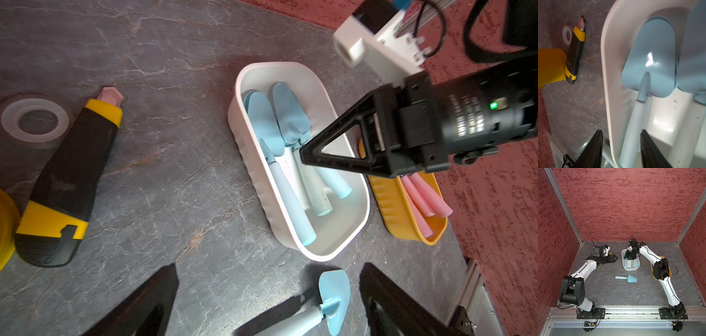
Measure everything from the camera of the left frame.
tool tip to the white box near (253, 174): 15.9 centimeters
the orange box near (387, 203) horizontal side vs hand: right
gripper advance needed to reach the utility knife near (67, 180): 7.6 centimeters
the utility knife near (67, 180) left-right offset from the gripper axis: left 17.0 centimeters
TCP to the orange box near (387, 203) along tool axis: 24.9 centimeters
